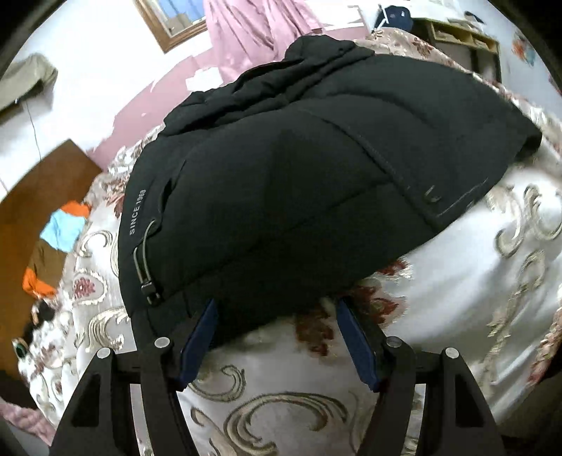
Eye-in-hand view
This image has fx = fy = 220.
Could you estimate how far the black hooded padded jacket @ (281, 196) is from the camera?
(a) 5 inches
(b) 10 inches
a

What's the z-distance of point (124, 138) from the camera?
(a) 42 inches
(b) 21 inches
a

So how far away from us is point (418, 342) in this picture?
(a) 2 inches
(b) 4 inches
b

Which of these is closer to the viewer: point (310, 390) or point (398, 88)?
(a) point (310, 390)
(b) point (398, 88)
a

